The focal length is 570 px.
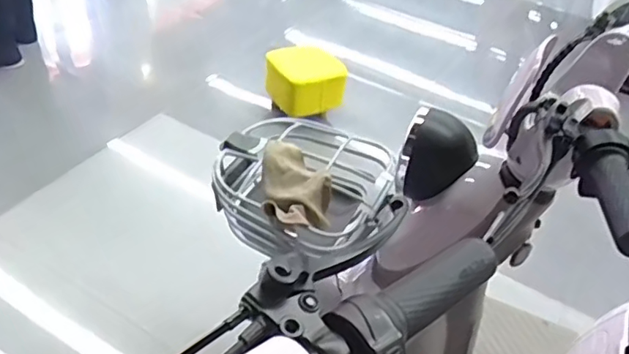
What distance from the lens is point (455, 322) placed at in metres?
1.062

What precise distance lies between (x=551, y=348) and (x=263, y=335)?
49.64 inches

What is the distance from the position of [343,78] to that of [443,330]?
1408mm

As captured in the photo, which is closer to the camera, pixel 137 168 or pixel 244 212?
pixel 244 212

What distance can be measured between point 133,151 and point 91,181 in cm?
17.8

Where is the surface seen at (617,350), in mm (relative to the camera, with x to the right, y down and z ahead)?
(546, 314, 1035)

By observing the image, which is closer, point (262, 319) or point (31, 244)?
point (262, 319)

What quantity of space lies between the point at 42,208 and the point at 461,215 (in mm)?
1616

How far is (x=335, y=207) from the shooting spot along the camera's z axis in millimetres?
1291

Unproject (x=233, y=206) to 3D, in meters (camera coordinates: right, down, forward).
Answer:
(-0.149, 0.055, 1.040)

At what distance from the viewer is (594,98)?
656mm

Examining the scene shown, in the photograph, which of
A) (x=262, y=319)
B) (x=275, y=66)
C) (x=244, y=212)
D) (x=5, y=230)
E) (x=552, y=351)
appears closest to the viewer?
(x=262, y=319)

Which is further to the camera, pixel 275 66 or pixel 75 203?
pixel 275 66

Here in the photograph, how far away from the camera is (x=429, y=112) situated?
0.909 m

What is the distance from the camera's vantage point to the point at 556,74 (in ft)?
2.830

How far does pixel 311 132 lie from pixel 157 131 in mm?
1033

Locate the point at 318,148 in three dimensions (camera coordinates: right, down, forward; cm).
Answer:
(0.7, -5.8, 117.8)

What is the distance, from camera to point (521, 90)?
0.709m

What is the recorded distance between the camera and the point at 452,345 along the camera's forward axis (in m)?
1.104

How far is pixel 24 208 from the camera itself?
193.9 centimetres

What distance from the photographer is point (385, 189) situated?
1.040 m

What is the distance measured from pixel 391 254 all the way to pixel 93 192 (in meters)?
1.346

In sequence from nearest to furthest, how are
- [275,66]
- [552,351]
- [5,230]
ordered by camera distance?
[552,351] → [5,230] → [275,66]
